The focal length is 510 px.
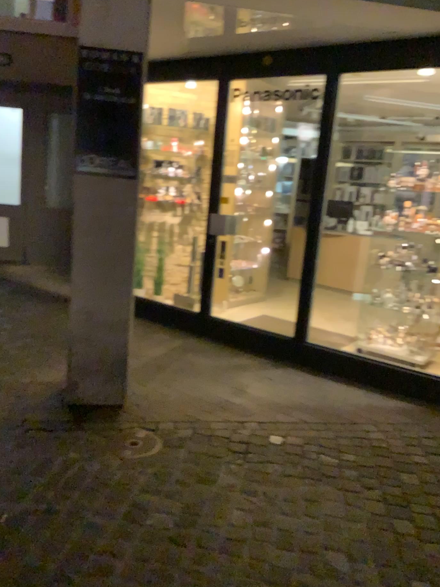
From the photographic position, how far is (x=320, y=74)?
379 cm

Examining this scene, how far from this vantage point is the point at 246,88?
418 centimetres

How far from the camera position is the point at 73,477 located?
7.65 feet

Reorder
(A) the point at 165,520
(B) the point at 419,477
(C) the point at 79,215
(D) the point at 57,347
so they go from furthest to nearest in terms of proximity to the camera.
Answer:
(D) the point at 57,347 → (C) the point at 79,215 → (B) the point at 419,477 → (A) the point at 165,520

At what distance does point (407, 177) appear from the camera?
4288 mm

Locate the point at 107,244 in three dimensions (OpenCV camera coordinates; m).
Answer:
(-0.64, -0.28, 2.92)

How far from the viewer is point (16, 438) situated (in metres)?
2.62

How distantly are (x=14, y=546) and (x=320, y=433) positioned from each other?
66.5 inches

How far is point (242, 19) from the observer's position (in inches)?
130

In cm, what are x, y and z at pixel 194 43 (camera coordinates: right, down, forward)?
(-20, -192, 391)

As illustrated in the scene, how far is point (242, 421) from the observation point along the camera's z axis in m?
3.00

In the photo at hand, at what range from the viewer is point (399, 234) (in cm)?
437

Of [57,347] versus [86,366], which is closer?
[86,366]

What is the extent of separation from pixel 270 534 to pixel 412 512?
689mm

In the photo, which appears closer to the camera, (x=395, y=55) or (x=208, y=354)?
(x=395, y=55)

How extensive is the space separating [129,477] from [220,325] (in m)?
2.28

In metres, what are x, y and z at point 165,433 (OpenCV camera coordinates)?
(-0.30, 0.76, 2.79)

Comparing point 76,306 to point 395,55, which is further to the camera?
point 395,55

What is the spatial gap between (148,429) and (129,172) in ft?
4.66

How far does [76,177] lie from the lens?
2.84 metres

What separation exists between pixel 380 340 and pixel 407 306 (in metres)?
0.36

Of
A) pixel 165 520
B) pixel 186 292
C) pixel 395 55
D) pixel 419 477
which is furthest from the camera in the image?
pixel 186 292

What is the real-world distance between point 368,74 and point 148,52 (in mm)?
1779
